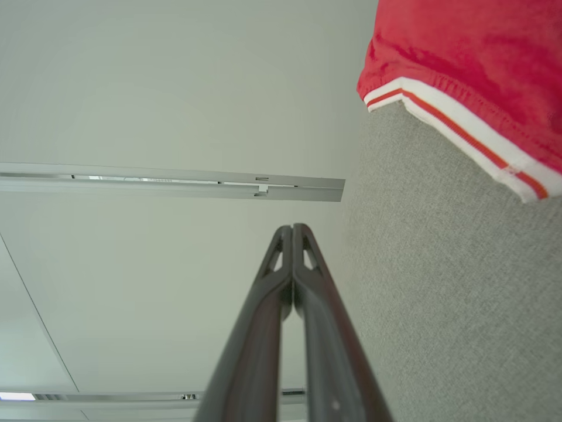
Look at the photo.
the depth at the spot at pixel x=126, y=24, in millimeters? About 598 millimeters from the camera.
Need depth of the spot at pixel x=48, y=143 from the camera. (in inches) 27.9 inches.
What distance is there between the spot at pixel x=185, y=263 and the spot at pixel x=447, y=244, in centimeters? That's roughly 85.7 centimeters.
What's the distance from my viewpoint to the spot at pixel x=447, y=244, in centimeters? 19.8 centimeters, roughly.
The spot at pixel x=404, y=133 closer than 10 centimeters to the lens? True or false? False
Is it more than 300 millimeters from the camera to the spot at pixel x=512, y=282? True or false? False
